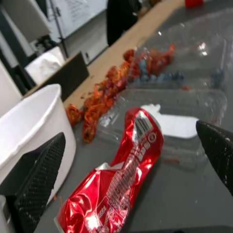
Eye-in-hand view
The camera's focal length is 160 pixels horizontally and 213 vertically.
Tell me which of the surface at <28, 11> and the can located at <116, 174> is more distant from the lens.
surface at <28, 11>
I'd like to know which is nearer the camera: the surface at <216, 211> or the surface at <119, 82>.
surface at <216, 211>
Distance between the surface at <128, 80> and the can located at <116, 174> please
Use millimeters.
227
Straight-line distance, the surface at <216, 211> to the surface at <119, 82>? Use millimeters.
274
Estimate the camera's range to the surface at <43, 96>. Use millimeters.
356
